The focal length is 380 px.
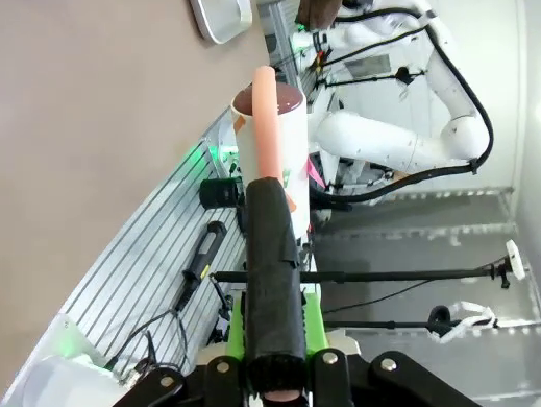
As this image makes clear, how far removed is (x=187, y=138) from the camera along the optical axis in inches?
25.07

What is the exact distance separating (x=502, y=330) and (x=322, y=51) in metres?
2.57

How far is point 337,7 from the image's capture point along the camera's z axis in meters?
0.69

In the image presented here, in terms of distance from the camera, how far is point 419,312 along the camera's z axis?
3080 mm

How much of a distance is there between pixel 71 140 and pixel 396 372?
0.41 metres

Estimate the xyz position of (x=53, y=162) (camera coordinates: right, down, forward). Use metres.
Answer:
(-0.236, -0.048, 0.363)

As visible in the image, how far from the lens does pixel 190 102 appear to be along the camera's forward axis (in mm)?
648

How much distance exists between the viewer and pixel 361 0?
796 mm

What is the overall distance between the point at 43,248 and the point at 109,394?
218 millimetres

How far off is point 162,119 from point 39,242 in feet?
0.95

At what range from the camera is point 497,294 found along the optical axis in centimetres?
290.5

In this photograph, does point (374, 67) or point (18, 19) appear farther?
point (374, 67)

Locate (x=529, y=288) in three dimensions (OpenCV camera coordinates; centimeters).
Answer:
(237.5, 74.7, 282.3)

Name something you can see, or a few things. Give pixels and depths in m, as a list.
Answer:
- lint roller [270,153]: 0.180 m

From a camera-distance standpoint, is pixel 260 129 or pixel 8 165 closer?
pixel 260 129

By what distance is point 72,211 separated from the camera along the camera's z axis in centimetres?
38.8

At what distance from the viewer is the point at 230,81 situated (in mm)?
819

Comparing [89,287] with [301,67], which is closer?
[89,287]
